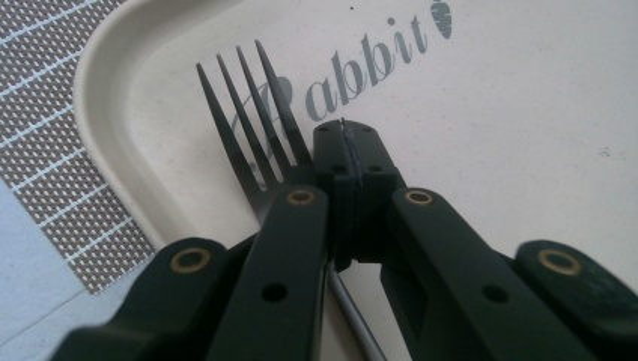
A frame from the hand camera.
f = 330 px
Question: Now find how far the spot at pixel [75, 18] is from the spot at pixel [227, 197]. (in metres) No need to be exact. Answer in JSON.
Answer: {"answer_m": 0.07}

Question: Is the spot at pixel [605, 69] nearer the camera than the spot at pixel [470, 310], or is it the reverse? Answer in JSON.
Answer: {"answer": "spot at pixel [470, 310]"}

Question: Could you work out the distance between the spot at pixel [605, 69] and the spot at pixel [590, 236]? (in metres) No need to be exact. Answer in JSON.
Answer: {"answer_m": 0.07}

